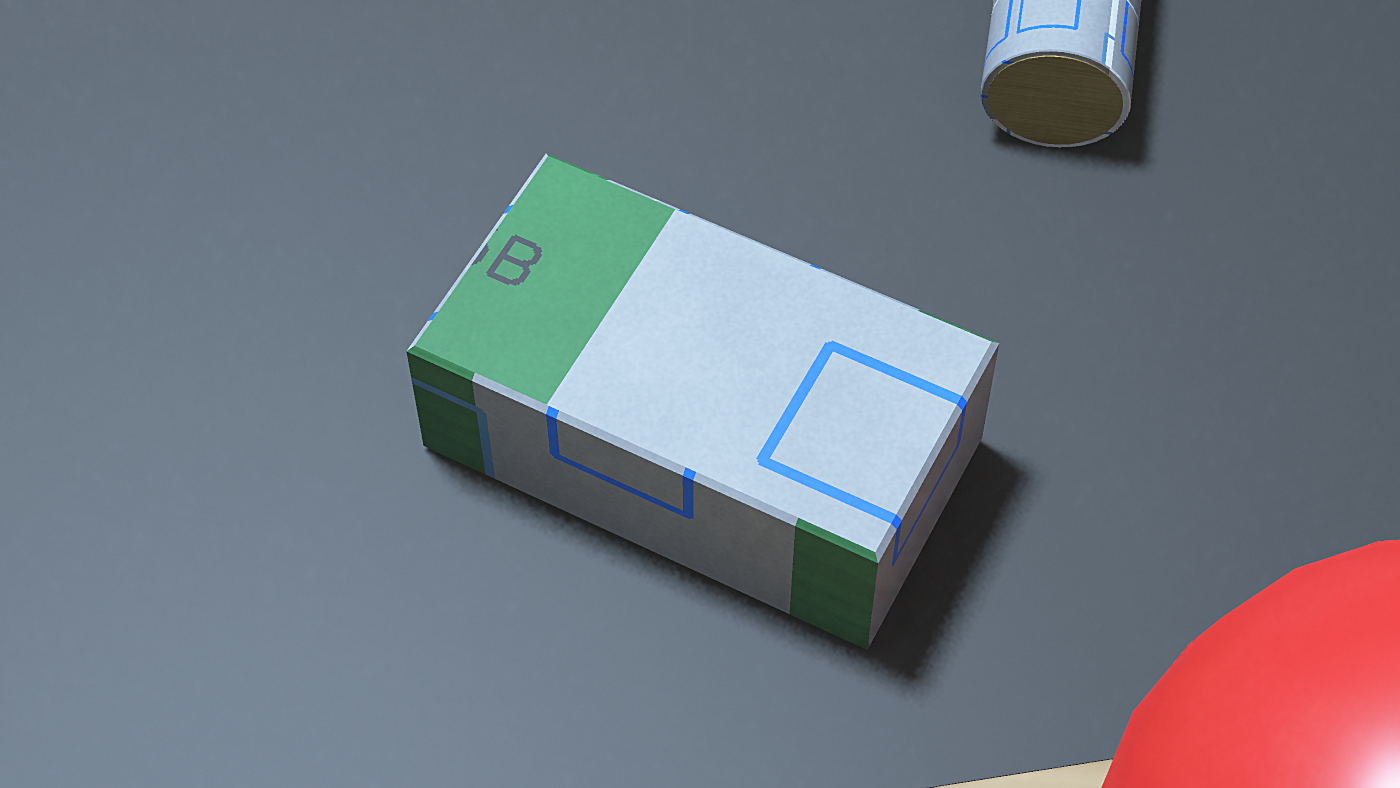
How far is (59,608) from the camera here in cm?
31.5

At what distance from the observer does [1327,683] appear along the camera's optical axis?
0.767 ft

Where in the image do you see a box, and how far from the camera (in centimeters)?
(703, 396), 30.4 centimeters

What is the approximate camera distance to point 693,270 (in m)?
0.31

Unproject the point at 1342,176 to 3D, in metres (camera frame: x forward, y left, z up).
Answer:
(0.353, -0.092, 0.031)

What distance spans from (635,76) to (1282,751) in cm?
16.7

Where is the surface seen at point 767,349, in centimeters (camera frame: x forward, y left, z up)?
(30.8, -0.8, 0.6)

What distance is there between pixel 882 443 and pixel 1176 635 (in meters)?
0.05

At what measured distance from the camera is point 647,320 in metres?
0.31

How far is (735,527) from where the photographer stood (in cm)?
30.3

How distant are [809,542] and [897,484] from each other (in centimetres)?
1.3

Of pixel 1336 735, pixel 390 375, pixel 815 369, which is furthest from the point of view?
pixel 390 375

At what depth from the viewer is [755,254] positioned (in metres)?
0.32

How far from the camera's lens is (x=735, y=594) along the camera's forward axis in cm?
31.6

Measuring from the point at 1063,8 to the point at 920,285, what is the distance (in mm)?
43

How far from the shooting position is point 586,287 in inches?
12.31

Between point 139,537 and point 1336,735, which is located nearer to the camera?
point 1336,735

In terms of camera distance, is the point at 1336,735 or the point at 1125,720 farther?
the point at 1125,720
